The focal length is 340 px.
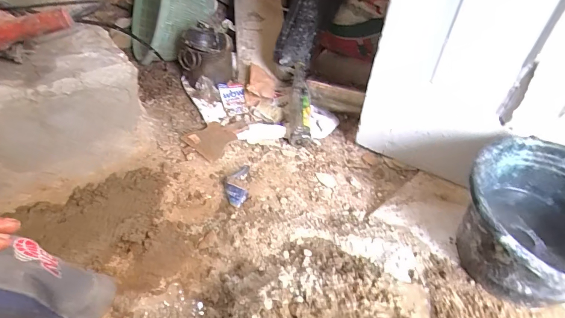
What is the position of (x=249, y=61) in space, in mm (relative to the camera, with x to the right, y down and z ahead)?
(-110, -327, 1153)

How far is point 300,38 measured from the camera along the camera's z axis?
0.959 metres

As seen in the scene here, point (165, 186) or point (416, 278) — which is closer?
point (416, 278)

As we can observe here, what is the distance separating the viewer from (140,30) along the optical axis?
1500 millimetres

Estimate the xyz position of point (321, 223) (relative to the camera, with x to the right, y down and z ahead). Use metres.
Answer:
(0.084, 0.137, 0.731)

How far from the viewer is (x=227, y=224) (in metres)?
0.719

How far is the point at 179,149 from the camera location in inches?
34.94

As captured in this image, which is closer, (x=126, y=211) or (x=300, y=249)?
(x=300, y=249)

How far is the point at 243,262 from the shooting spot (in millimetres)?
664

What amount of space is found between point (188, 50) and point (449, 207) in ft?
2.652

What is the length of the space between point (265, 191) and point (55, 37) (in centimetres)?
55.4

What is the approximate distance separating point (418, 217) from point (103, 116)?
0.723 m

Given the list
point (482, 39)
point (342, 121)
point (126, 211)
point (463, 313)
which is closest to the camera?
point (463, 313)

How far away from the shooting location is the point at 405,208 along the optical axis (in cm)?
76.8

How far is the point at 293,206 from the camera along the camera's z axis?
2.534 feet

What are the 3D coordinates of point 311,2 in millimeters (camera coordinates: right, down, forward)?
(78, -418, 923)

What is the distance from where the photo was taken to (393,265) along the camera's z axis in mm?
630

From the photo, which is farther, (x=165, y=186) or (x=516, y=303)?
(x=165, y=186)

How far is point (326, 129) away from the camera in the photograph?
3.106 feet

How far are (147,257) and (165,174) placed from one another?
21.8 centimetres

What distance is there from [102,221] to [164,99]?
0.460 meters

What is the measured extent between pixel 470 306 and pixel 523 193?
0.829ft

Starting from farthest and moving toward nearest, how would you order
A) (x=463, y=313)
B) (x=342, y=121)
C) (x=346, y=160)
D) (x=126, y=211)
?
(x=342, y=121)
(x=346, y=160)
(x=126, y=211)
(x=463, y=313)
